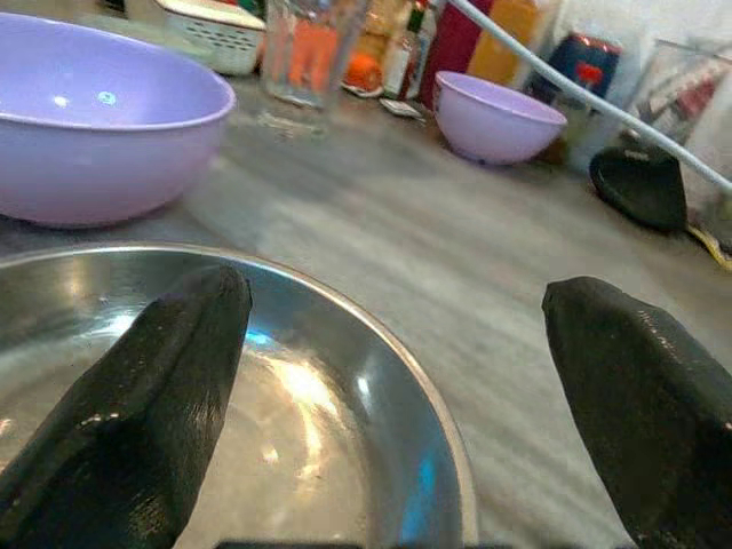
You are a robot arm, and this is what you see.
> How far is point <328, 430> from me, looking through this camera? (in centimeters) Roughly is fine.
15 centimeters
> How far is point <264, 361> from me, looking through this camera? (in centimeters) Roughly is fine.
17 centimeters
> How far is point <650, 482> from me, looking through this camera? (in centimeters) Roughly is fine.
7 centimeters
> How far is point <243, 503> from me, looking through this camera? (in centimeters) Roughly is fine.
13 centimeters
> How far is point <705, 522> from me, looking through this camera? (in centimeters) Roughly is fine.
6 centimeters
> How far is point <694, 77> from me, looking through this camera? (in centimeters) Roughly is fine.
46 centimeters
